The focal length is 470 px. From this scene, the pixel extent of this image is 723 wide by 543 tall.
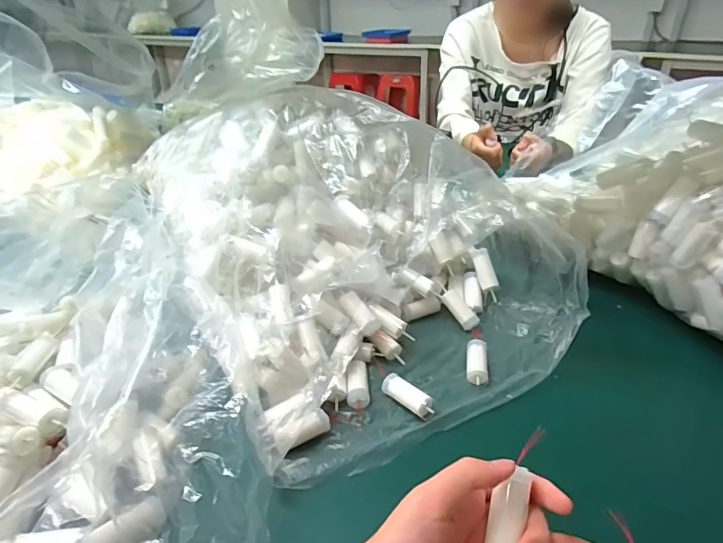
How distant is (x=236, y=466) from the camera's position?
334mm

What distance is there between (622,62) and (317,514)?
666 mm

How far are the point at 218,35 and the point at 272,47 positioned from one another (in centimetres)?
11.1

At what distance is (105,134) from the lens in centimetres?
79.5

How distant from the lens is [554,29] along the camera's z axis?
3.703 ft

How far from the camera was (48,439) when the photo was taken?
1.171 feet

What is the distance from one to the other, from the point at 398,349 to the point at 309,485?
16.9cm

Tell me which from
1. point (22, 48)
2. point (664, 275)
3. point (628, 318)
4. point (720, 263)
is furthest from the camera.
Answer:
point (22, 48)

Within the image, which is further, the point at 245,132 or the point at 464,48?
the point at 464,48

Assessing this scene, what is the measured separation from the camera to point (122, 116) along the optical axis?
854mm

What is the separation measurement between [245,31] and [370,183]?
64.8cm

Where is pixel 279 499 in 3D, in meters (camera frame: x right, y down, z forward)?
(-0.066, 0.182, 0.379)

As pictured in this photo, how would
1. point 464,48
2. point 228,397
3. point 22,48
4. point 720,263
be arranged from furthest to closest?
1. point 464,48
2. point 22,48
3. point 720,263
4. point 228,397

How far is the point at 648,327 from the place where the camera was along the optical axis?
0.545m

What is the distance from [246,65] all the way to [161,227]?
0.626m

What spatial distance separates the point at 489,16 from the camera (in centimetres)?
117.7

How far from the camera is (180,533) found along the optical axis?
0.315m

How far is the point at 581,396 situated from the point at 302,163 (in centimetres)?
39.8

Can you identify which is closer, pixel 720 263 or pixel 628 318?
pixel 720 263

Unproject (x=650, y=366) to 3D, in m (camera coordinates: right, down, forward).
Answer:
(0.306, 0.101, 0.503)

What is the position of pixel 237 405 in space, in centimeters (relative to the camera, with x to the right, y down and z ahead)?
(-9.3, 10.1, 35.6)

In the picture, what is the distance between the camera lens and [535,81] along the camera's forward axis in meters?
1.189

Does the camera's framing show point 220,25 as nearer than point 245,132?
No
